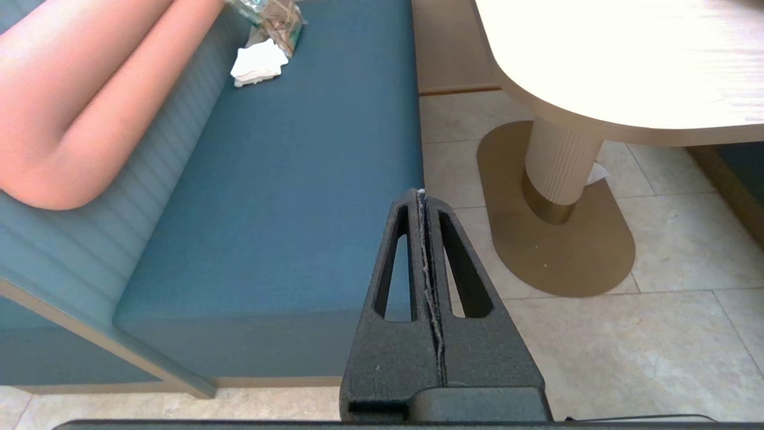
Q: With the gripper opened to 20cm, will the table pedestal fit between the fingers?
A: Nope.
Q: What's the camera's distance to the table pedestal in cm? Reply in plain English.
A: Roughly 113.4cm.
